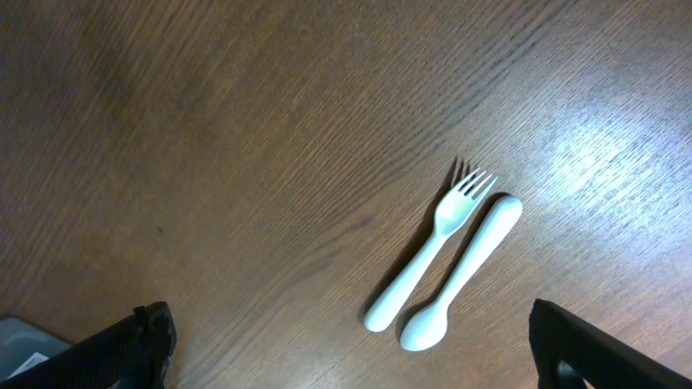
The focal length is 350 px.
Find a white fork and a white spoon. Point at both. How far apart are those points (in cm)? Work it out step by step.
White fork: pixel (455, 209), depth: about 25.4 cm
White spoon: pixel (426, 325), depth: about 28.9 cm
Offset across the image: about 9.9 cm
Depth offset = 28.9 - 25.4 = 3.5 cm
Total distance = sqrt(offset across the image^2 + depth offset^2) = sqrt(9.9^2 + 3.5^2) = 10.5 cm
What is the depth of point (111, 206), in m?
0.26
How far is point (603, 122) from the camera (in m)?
0.24
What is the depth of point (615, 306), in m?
0.29
